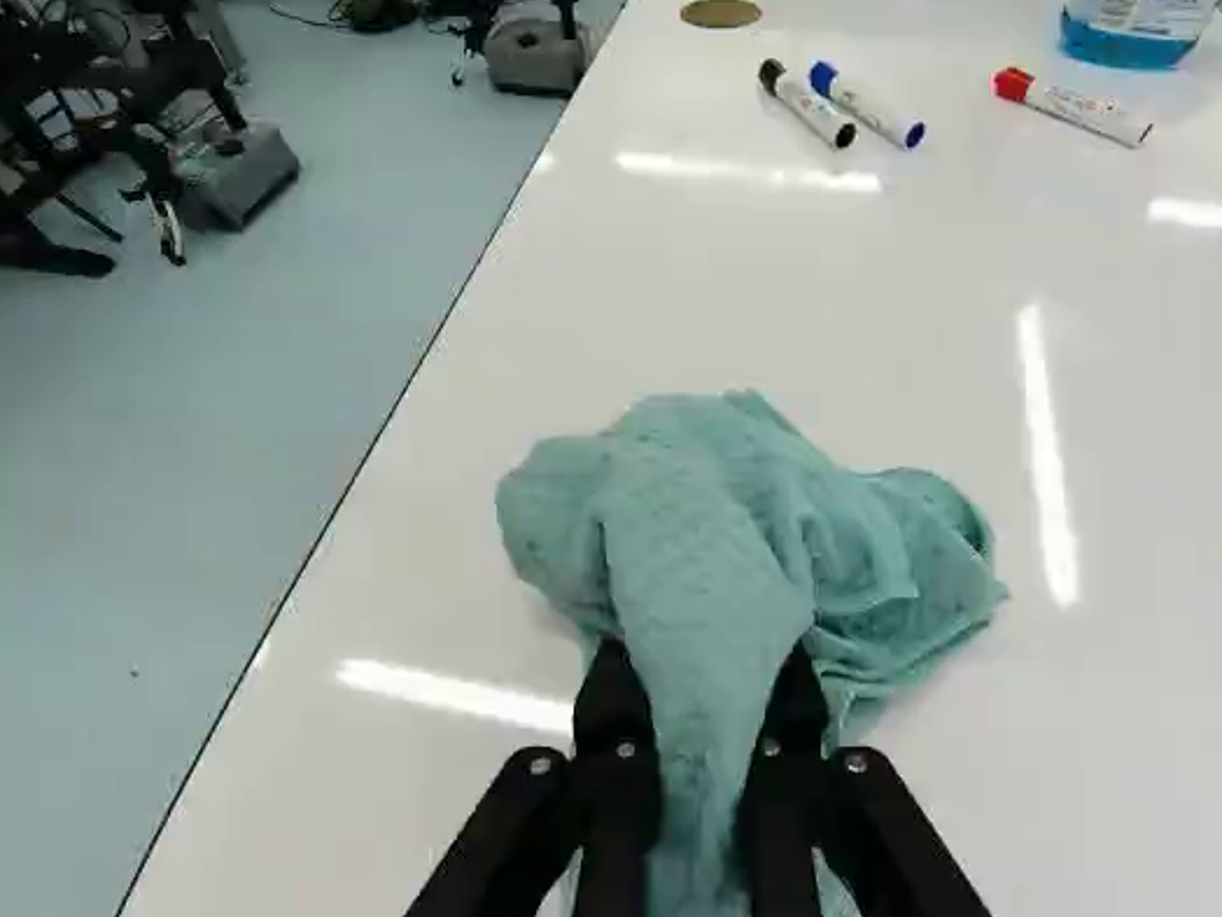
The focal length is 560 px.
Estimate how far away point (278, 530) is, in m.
1.13
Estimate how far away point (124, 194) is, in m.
1.45
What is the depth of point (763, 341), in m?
0.29
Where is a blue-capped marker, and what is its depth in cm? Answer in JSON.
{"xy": [836, 85], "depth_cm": 42.5}
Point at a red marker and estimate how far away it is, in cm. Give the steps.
Location: (1104, 117)
Edges: (997, 76), (1145, 132)
Apparent size = sqrt((1145 - 997)**2 + (132 - 76)**2) = 158 px
Real size ~ 11.7 cm
Depth = focal length * real size / apparent size = 560 * 11.7 / 158 = 41.5 cm
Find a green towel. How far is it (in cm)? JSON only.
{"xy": [696, 533], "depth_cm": 15.0}
